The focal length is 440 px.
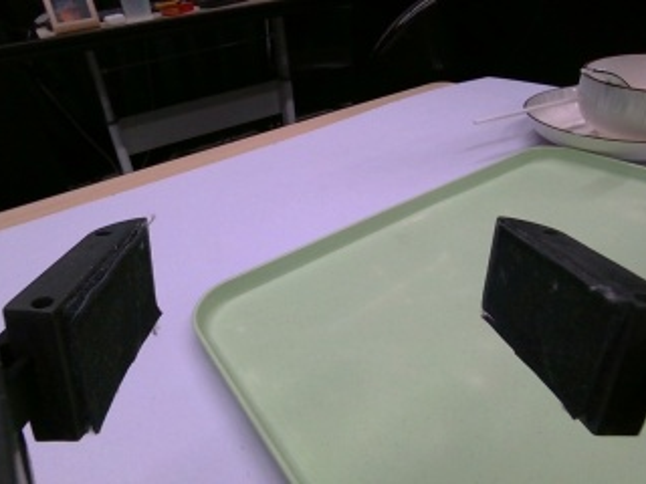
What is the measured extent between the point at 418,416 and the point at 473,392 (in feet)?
0.102

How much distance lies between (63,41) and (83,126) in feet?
1.615

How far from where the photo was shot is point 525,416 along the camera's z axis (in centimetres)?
20.7

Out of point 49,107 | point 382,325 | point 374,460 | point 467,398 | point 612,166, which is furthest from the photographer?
point 49,107

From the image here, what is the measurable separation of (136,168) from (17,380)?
1.792m

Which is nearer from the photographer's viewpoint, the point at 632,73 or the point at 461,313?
the point at 461,313

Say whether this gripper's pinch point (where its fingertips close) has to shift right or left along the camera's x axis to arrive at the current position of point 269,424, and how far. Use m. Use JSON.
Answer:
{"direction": "left", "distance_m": 0.028}

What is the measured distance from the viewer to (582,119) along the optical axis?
0.485 meters

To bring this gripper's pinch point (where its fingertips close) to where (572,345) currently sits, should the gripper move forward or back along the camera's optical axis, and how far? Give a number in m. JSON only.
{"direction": "back", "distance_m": 0.030}

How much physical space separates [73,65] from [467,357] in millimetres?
1674

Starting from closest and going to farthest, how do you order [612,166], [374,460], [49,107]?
[374,460], [612,166], [49,107]

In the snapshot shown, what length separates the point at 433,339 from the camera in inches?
9.82

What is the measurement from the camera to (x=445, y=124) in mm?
543

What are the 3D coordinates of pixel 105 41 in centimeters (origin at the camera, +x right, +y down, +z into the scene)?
(-59.8, -55.3, 116.0)

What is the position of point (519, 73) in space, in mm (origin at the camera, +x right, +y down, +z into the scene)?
(378, -326, 871)

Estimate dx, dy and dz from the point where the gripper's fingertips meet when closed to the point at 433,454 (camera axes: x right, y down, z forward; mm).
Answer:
(45, 91, 81)

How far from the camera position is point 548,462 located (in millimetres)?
189

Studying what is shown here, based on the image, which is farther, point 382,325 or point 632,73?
point 632,73

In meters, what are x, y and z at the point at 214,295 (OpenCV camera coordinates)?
(-0.070, 0.035, 0.279)

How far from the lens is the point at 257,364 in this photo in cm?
24.1

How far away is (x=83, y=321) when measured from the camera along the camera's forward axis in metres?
0.069

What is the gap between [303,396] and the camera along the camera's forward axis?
0.222 m

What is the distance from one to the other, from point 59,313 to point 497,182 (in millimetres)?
396

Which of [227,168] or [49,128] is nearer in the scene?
[227,168]

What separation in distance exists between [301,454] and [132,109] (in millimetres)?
1706

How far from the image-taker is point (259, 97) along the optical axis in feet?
5.716

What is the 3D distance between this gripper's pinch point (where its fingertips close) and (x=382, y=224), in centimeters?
24.0
